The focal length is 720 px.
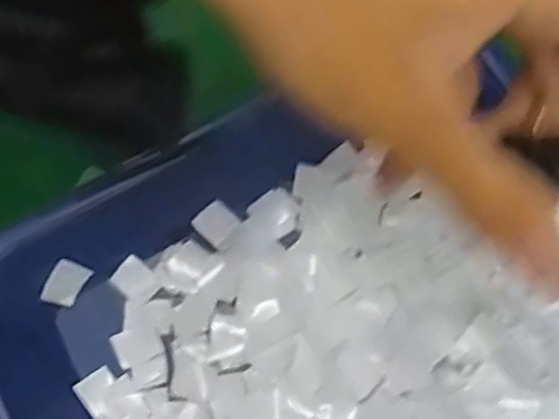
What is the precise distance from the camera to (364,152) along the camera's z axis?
322 mm

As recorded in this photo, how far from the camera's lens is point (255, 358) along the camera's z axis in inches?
11.67

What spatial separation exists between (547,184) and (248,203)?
0.159 meters

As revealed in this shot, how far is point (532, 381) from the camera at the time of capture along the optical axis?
26.7 centimetres

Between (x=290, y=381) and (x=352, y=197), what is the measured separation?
0.279ft

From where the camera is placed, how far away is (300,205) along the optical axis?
31.7 centimetres

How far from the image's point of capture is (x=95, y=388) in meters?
0.300

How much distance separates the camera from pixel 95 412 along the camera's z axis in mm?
297

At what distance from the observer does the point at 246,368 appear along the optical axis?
0.297m

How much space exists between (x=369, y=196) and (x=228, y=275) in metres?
0.071

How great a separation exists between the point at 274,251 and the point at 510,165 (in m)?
0.148

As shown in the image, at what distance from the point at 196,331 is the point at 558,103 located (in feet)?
0.573

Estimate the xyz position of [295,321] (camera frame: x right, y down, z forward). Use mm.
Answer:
(7, 47, 298)

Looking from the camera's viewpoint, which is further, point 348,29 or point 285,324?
point 285,324

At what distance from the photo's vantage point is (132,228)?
309 mm

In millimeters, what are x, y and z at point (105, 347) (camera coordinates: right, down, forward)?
(-74, 59, 306)

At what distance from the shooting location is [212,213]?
0.315 meters

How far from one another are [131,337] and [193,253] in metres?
0.044

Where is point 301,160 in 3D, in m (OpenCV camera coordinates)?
(0.010, -0.021, 0.319)

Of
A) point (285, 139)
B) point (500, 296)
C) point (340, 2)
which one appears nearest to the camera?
point (340, 2)

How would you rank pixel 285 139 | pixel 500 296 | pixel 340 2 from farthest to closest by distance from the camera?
pixel 285 139 → pixel 500 296 → pixel 340 2

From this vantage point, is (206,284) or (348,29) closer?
(348,29)
